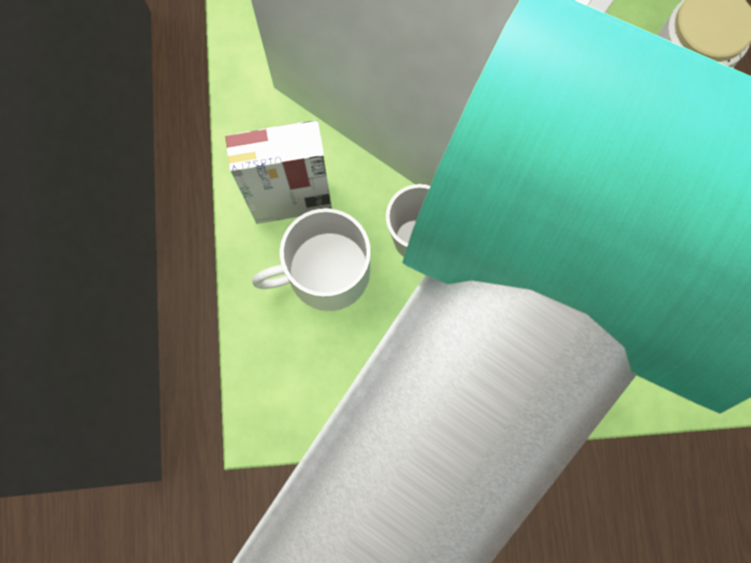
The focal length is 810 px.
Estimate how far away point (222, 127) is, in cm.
94.0
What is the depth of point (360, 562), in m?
0.29
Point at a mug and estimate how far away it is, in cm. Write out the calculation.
Position in the image: (322, 260)
Endpoints: (303, 301), (335, 210)
Size in the image = √((335 - 303)² + (301 - 210)²) = 96 px
Physical size ≈ 10.1 cm
Distance = focal length × physical size / size in the image = 810 × 10.1 / 96 = 85.2 cm
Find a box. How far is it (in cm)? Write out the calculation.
Position in the image: (280, 171)
Endpoints: (234, 180), (325, 165)
Size in the image = √((325 - 234)² + (180 - 165)²) = 92 px
Physical size ≈ 8.7 cm
Distance = focal length × physical size / size in the image = 810 × 8.7 / 92 = 76.6 cm
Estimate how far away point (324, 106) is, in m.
0.89
